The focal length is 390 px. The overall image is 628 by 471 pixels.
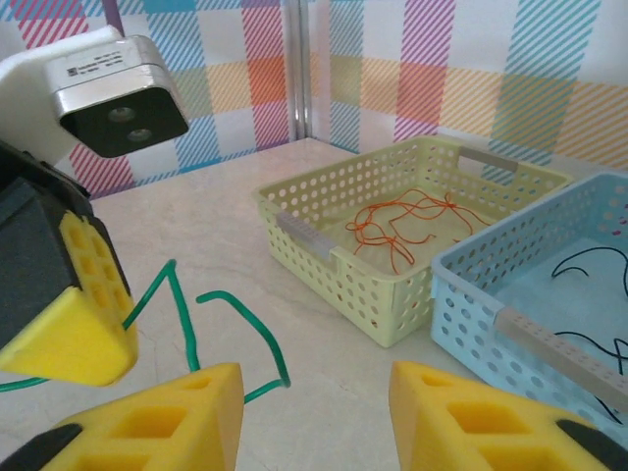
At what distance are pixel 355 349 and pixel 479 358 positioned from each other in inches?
3.83

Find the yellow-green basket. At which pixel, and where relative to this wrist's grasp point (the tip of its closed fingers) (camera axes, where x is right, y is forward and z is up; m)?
(363, 285), offset (0.042, 0.217, -0.004)

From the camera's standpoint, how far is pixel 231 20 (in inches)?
27.19

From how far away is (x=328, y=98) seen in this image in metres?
0.789

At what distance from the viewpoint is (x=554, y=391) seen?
23.6cm

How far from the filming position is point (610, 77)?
0.420m

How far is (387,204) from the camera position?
0.534 meters

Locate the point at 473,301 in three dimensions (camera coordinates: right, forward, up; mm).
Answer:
(115, 270, -46)

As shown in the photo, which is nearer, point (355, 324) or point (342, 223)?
point (355, 324)

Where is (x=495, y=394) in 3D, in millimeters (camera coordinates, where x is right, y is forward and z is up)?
(35, 71, -29)

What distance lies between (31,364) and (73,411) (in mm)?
208

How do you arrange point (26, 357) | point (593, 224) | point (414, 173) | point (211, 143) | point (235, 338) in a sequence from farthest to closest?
point (211, 143), point (414, 173), point (593, 224), point (235, 338), point (26, 357)

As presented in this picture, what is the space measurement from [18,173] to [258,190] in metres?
0.284

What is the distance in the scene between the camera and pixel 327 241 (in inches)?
12.62

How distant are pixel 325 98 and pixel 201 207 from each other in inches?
15.16

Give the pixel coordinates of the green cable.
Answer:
(252,319)

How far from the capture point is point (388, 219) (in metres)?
0.506

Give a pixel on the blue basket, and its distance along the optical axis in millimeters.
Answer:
[481,314], 264 millimeters

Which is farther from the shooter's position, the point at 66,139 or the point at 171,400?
the point at 66,139

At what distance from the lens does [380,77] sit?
667mm
